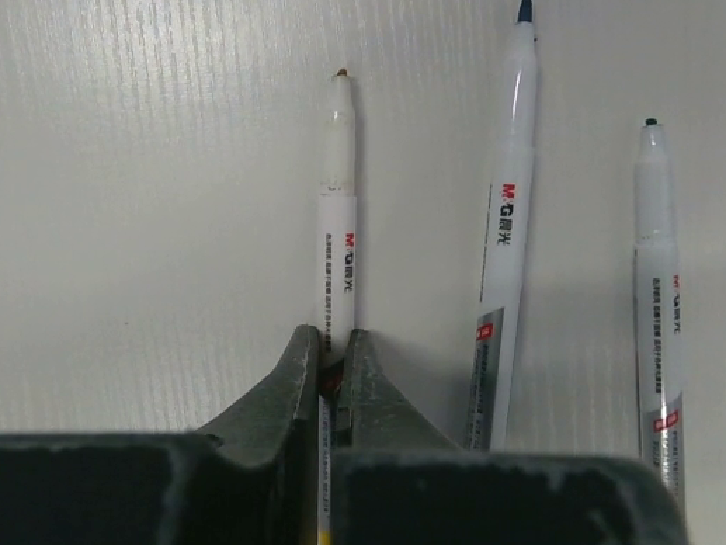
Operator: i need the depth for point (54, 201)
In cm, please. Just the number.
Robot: 14.7
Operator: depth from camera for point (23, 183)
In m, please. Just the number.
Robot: 0.147
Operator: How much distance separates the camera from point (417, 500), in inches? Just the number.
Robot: 1.4
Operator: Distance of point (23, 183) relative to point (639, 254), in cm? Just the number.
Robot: 16.4
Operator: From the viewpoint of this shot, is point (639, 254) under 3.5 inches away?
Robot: No.
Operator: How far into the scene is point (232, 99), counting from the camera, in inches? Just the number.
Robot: 5.5
